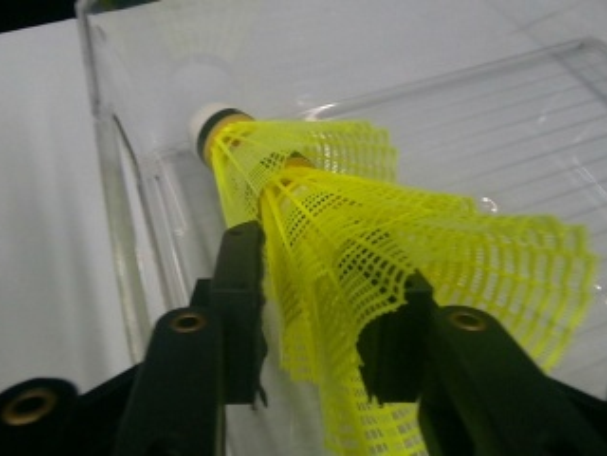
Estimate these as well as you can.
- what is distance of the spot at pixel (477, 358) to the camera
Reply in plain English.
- The estimated depth of the spot at pixel (477, 358) from the camera is 6.4 centimeters.
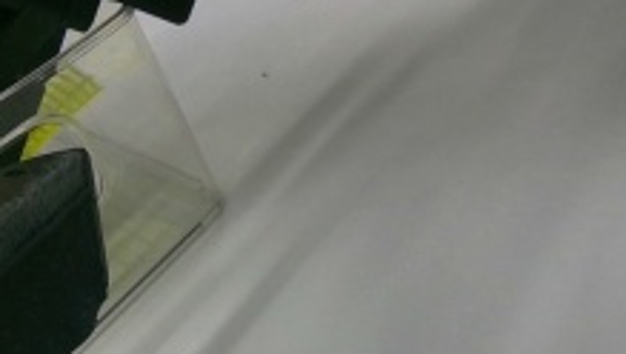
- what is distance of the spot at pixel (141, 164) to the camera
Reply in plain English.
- The estimated depth of the spot at pixel (141, 164) from the camera is 18.5 centimeters.
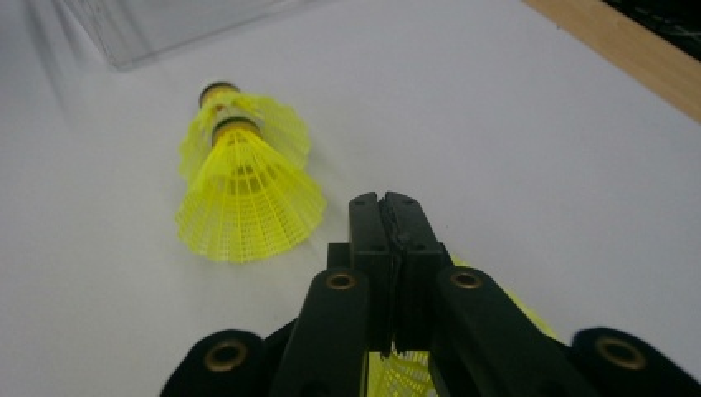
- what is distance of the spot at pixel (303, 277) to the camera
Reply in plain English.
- The estimated depth of the spot at pixel (303, 277) from the camera is 18.3 centimeters.
